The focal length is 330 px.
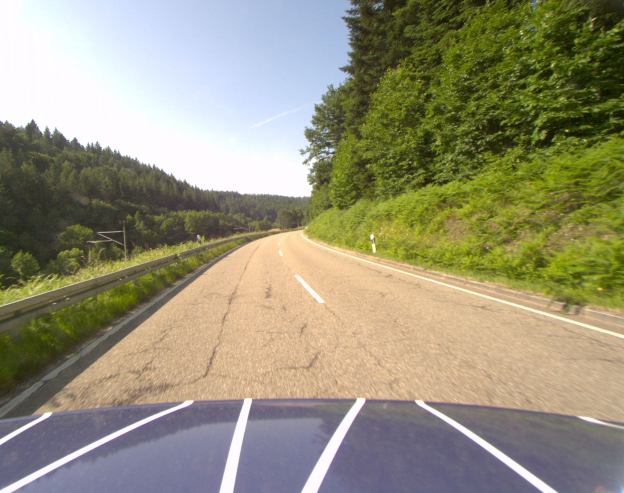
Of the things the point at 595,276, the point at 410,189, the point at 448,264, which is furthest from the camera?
the point at 410,189

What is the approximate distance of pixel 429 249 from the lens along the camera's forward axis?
13419 mm

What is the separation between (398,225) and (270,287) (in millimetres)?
8753

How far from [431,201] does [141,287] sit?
39.6ft

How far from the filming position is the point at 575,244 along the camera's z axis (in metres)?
8.30

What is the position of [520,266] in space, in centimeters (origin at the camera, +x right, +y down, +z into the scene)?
(459, 42, 874)

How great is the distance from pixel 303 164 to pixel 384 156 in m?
39.4

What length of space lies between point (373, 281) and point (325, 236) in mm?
22642

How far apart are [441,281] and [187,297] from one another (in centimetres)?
718

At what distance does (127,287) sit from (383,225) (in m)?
16.4

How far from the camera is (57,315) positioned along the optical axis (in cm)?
419

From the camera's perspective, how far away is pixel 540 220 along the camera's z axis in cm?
883

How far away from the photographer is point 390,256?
1520 cm

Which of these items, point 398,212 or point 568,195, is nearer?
point 568,195

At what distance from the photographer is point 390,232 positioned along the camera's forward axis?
1877 centimetres

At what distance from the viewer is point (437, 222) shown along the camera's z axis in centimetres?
1475

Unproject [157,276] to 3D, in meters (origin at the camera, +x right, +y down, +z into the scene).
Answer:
(-4.50, 0.89, 9.05)

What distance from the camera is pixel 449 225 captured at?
1365 cm

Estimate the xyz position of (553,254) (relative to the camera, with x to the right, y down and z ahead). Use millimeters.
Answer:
(5156, 144, 8564)

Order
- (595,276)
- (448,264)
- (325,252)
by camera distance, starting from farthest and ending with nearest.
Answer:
(325,252) > (448,264) > (595,276)

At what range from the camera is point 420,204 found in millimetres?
16438

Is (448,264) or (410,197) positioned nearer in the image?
(448,264)

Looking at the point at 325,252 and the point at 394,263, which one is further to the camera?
the point at 325,252
